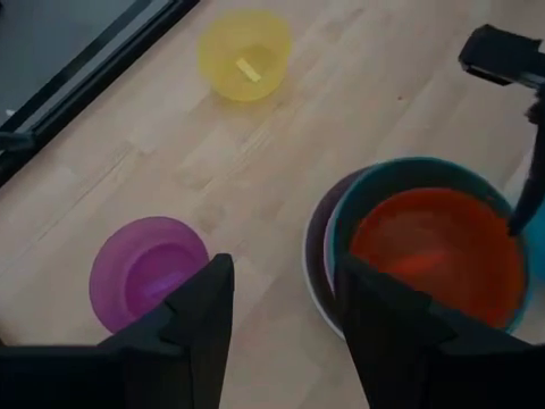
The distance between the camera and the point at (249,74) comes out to 47 cm.
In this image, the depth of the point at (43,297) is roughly 38 cm.
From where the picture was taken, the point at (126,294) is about 37 cm away.
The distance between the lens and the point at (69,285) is 38 cm.
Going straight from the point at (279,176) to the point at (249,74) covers 15 cm.
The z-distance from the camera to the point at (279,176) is 41 cm.
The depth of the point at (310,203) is 40 cm.
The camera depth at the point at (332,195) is 31 cm.
